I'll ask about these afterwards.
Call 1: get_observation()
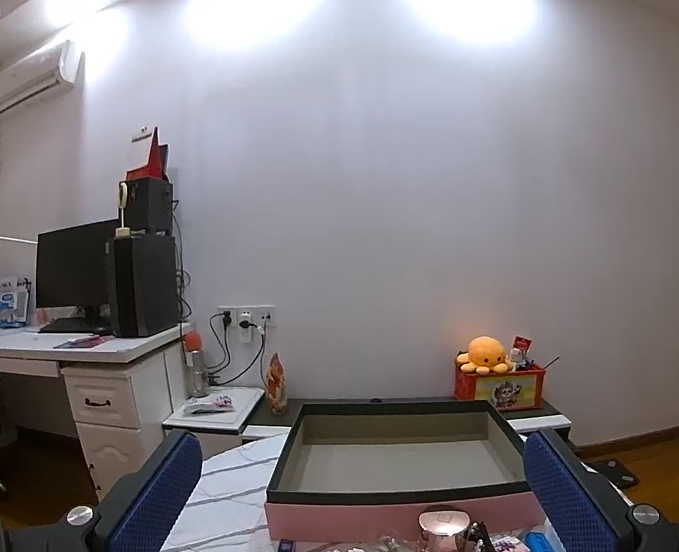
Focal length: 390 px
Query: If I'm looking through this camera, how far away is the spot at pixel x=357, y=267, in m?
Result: 1.56 m.
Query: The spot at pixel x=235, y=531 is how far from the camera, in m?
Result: 0.32 m.
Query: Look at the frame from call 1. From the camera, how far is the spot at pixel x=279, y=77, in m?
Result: 1.54 m.
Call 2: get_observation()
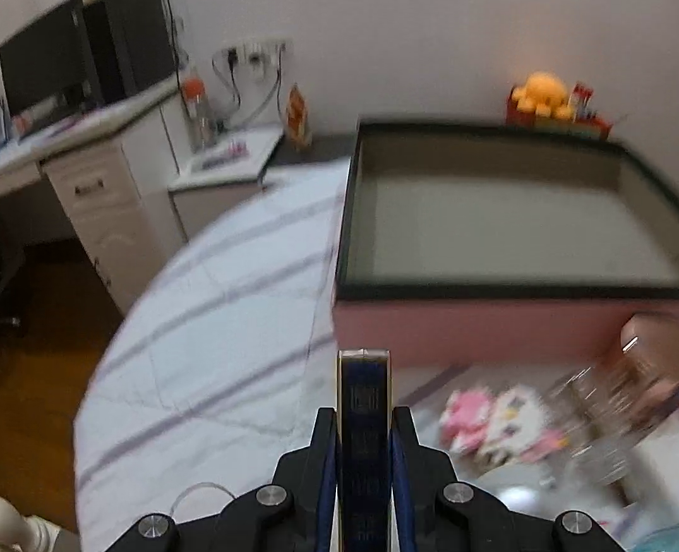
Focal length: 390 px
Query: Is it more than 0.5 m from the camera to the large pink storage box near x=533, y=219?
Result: No.
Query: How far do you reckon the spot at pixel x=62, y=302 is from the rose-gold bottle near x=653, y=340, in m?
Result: 1.96 m.
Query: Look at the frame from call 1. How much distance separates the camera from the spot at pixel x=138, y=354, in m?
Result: 1.12 m.
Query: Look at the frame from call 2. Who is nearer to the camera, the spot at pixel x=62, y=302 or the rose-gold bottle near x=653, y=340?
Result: The rose-gold bottle near x=653, y=340.
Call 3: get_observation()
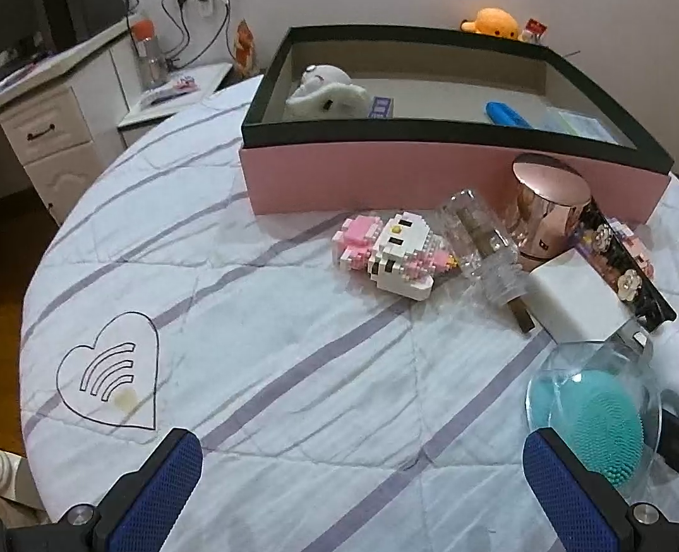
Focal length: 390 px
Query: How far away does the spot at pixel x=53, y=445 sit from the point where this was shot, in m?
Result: 0.13 m.
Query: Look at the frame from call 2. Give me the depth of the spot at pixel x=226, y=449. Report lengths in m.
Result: 0.17 m.
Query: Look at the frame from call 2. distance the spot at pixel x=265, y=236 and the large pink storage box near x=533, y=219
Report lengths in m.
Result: 0.22 m.
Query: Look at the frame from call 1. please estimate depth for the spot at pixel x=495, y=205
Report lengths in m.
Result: 1.52 m.
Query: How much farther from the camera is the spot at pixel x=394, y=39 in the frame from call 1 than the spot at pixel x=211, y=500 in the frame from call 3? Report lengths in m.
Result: 1.39 m.
